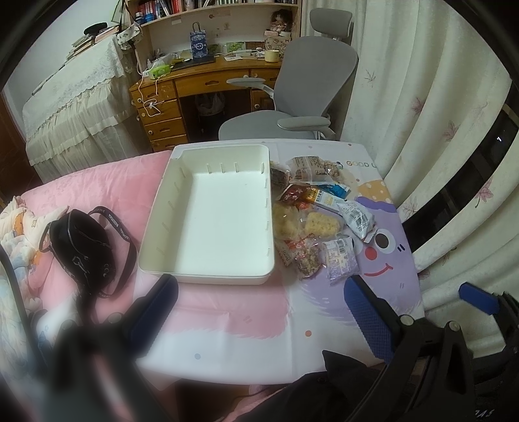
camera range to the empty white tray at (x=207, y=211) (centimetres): 46
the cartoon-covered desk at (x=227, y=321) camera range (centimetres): 34
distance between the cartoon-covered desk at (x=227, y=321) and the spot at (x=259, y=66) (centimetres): 129
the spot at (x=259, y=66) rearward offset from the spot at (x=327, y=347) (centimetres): 65
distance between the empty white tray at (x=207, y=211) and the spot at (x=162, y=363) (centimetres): 36
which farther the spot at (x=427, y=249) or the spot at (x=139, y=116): spot at (x=139, y=116)
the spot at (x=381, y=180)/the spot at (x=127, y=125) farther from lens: spot at (x=127, y=125)
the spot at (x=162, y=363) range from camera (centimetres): 28
